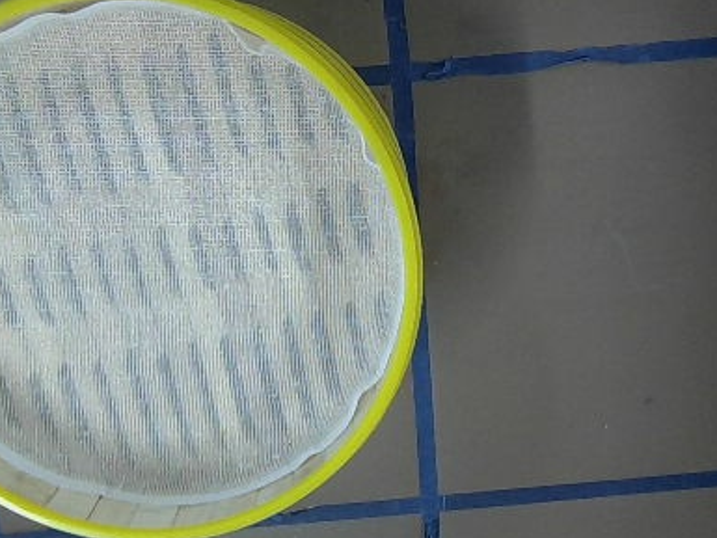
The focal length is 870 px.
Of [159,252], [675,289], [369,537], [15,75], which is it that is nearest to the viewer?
[15,75]

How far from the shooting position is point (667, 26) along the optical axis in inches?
16.29

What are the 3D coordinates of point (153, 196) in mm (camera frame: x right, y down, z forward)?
(-83, -30, 358)

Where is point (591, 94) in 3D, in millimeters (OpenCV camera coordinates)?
(115, -87, 423)

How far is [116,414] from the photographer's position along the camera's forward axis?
379mm

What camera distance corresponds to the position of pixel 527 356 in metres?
0.459

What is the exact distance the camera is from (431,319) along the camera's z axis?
45.5 cm

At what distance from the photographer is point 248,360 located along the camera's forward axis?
0.372 m

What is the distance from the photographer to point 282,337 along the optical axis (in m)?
0.369

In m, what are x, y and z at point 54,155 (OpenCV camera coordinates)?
(-0.121, -0.046, 0.353)

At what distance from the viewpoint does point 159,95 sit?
344 millimetres

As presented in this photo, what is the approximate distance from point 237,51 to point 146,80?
0.039 metres

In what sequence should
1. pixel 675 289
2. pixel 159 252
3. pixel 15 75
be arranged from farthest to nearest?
pixel 675 289 > pixel 159 252 > pixel 15 75

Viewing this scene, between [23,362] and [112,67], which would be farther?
[23,362]

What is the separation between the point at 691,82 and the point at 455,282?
15.4cm

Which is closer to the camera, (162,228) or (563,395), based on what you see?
(162,228)

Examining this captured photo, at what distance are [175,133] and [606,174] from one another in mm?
215

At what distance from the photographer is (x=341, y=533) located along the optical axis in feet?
1.602

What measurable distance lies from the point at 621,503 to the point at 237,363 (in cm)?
24.3

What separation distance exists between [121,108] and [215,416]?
0.135m

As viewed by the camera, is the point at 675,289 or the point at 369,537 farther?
the point at 369,537

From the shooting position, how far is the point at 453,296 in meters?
0.452
